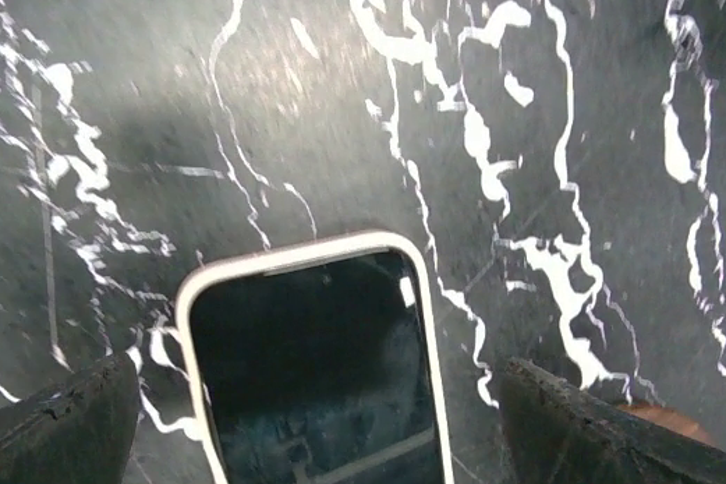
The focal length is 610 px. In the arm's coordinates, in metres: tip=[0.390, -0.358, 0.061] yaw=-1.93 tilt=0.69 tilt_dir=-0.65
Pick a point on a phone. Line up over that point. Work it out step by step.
Phone: at (305, 331)
Where the gripper would land: (293, 336)
Gap right in the picture ≈ 0.004 m
Gap up in the picture ≈ 0.001 m
Picture right, in the arm's axes = (cos(yaw), sin(yaw)) = (cos(-1.93), sin(-1.93)) = (-0.352, -0.936)
Picture up, in the arm's axes = (-sin(yaw), cos(yaw)) = (0.936, -0.352)
Move = gap right × picture right + gap up × picture up = 0.004 × (-0.352, -0.936) + 0.001 × (0.936, -0.352) = (0.000, -0.004) m
Goal = tip + move = (0.390, -0.358) + (0.000, -0.004) = (0.390, -0.362) m
Length of the move = √(0.000² + (-0.004)²) = 0.004 m
Lined up to begin with (within 0.02 m)? 0.004 < 0.02, so yes
